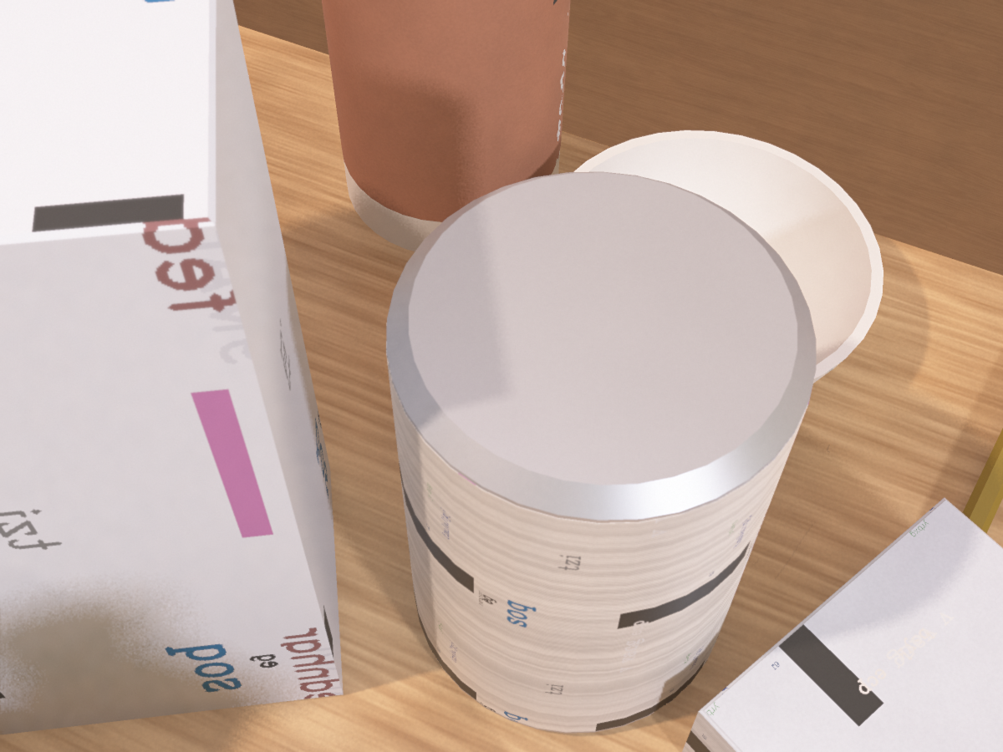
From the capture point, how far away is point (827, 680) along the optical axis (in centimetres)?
26.1

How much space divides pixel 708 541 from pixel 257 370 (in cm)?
8.2

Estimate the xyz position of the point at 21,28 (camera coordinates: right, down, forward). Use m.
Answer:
(-0.066, -0.048, 0.172)

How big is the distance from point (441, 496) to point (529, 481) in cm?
2.3

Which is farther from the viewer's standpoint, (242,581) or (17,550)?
(242,581)

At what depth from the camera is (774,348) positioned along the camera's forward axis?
21.0cm

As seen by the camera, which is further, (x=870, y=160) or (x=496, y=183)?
(x=870, y=160)

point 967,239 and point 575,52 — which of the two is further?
point 575,52

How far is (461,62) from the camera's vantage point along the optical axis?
302 mm

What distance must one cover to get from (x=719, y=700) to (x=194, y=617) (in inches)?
4.23

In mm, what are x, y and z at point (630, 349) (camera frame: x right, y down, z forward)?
(22, -4, 209)

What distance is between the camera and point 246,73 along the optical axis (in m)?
0.208

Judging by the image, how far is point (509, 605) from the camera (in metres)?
0.230

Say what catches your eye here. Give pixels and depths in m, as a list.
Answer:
- can [589,437]: 0.200 m

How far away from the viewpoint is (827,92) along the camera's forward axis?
1736 mm

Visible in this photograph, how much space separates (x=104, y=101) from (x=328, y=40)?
6.66 inches

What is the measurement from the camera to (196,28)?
172 millimetres

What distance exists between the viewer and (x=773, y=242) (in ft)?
1.156
